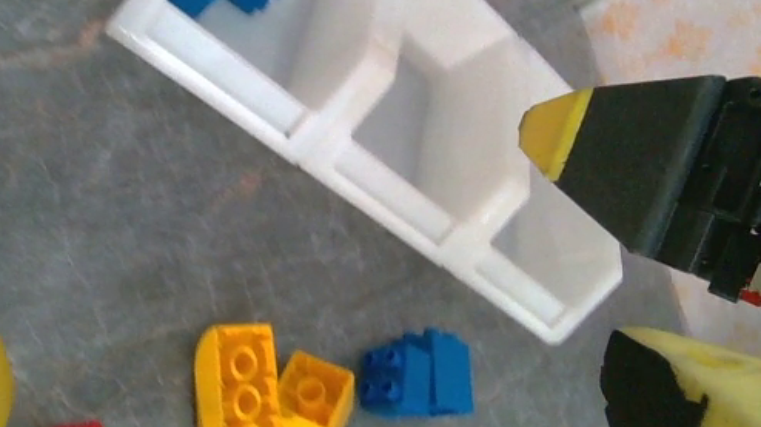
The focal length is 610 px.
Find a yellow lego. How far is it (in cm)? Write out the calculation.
Position in the image: (238, 413)
Edge pixels: (197, 412), (278, 403)
Apparent span = sqrt((278 - 197)**2 + (412 - 403)**2) = 81 px
Actual span ~ 3.6 cm
Distance = focal length * actual span / apparent span = 610 * 3.6 / 81 = 27.1 cm
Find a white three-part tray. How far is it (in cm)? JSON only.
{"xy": [379, 74], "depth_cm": 31.7}
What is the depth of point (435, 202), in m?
0.397
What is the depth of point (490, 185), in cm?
36.5
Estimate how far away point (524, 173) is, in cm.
36.9
